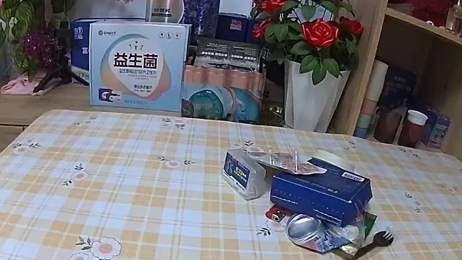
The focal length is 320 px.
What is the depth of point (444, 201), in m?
0.59
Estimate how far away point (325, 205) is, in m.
0.41
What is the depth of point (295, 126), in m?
0.83
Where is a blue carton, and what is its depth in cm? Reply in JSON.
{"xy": [335, 196], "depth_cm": 40.3}
